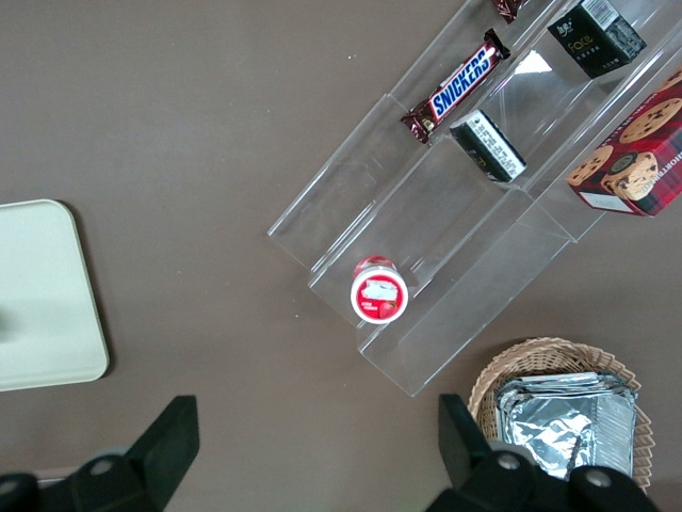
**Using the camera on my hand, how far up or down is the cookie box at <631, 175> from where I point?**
The cookie box at <631, 175> is 9 cm up.

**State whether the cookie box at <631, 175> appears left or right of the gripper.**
Right, no doubt.

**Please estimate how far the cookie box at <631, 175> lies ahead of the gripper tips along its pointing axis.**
Close to 17 cm.

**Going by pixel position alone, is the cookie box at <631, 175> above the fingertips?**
Yes.

